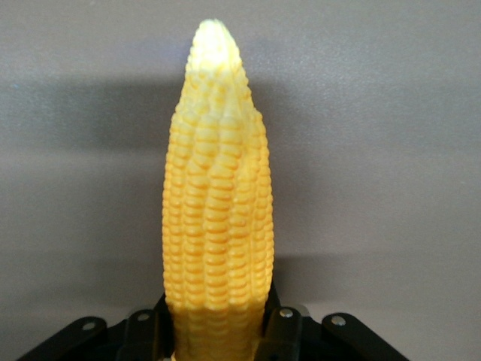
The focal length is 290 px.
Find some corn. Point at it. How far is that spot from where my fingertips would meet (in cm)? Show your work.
Where the fingertips would meet: at (223, 287), depth ≈ 16.4 cm
Corn: at (218, 235), depth ≈ 10.9 cm
Forward = object depth - fingertip depth = 10.9 - 16.4 = -5.5 cm
Right of the fingertips ≈ 0.2 cm
Down from the fingertips ≈ -4.0 cm
Total distance = √(forward² + right² + down²) = √((-5.5)² + 0.2² + (-4.0)²) = 6.8 cm
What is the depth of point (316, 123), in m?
0.13
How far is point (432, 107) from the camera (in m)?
0.13
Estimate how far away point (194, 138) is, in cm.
10.5
